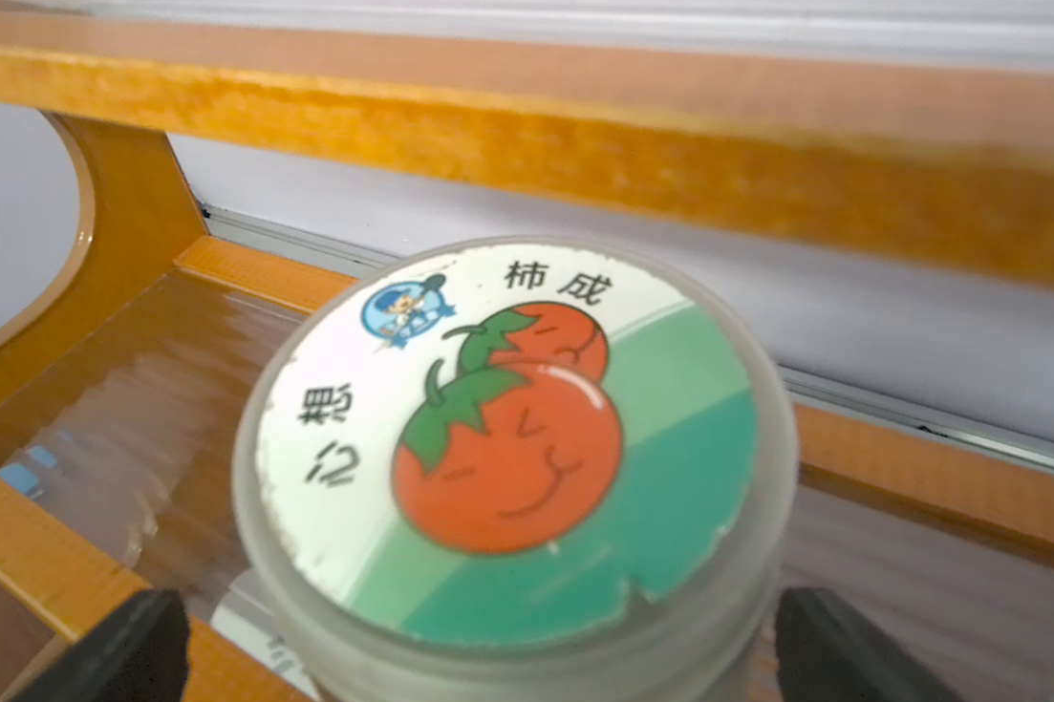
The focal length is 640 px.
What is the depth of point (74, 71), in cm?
10.7
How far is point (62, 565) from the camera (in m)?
0.19
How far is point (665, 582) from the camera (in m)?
0.08
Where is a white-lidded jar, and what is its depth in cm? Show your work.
Position in the image: (516, 454)
Opposite edges: (241, 534), (782, 534)
Span in the image = 782 - 241 = 541 px
Physical span ~ 7.7 cm
Distance from the camera = focal length * physical span / span in the image = 640 * 7.7 / 541 = 9.1 cm
